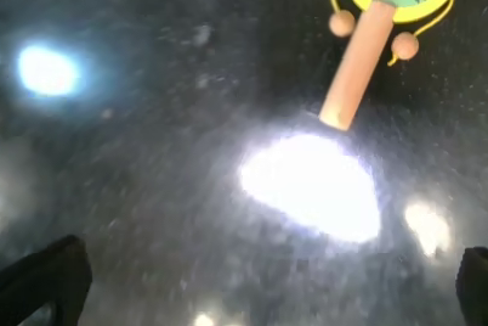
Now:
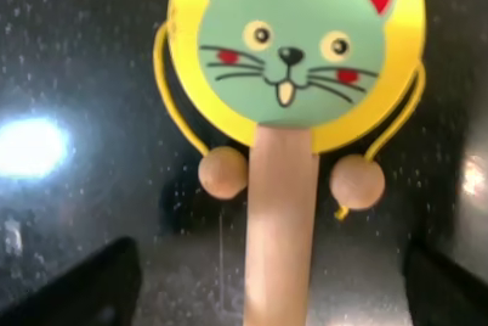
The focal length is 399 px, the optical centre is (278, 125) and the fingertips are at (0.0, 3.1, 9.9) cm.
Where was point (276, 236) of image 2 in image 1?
[362, 52]
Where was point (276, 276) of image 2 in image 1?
[356, 67]
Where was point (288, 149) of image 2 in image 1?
[383, 13]
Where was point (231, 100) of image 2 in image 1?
out of view
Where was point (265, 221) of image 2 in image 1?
[360, 44]
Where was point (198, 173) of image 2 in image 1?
[328, 21]
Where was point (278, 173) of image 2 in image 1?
[374, 22]
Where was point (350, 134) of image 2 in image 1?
[411, 17]
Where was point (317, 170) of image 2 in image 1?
[390, 30]
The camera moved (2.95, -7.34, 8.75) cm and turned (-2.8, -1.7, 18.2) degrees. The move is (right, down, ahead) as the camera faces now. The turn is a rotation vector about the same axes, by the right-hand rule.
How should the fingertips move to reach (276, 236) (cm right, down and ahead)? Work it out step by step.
Match in image 1: (362, 52)
Lens distortion: small
Corrected for the turn = (362, 52) rotated by (2.8, 1.7, -18.2) degrees = (345, 6)
Disparity in y = 6 - 236 = -230 px
Pixels from centre = 6 - 125 = -119 px
Depth = (focal length · move down - pixels from centre · move ahead) / disparity = (399 · (-7.34) - (-119) · 8.75) / (-230) = (-2928.66 - (-1041.25)) / (-230) = -1887.41 / (-230) = 8.2 cm
Right of the camera = (x - centre x) · depth / focal length = (276 - 278) · 8.2 / 399 = 0.0 cm
Down from the camera = (y - centre y) · depth / focal length = (236 - 125) · 8.2 / 399 = 2.3 cm
From the fingertips = (right, down, depth) - fingertips = (0.0, 2.3, 8.2) - (0.0, 3.1, 9.9) = (0.0, -0.8, -1.7) cm
Is that point where the fingertips would close? maybe
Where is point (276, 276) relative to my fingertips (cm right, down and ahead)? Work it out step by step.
Match in image 1: (356, 67)
Lens distortion: small
Corrected for the turn = (356, 67) rotated by (2.8, 1.7, -18.2) degrees = (343, 23)
Disparity in y = 23 - 276 = -253 px
Pixels from centre = 23 - 125 = -102 px
Depth = (focal length · move down - pixels from centre · move ahead) / disparity = (399 · (-7.34) - (-102) · 8.75) / (-253) = (-2928.66 - (-892.5)) / (-253) = -2036.16 / (-253) = 8.0 cm
Right of the camera = (x - centre x) · depth / focal length = (276 - 278) · 8.0 / 399 = 0.0 cm
Down from the camera = (y - centre y) · depth / focal length = (276 - 125) · 8.0 / 399 = 3.0 cm
From the fingertips = (right, down, depth) - fingertips = (0.0, 3.0, 8.0) - (0.0, 3.1, 9.9) = (0.0, -0.1, -1.9) cm
Is that point where the fingertips would close? yes
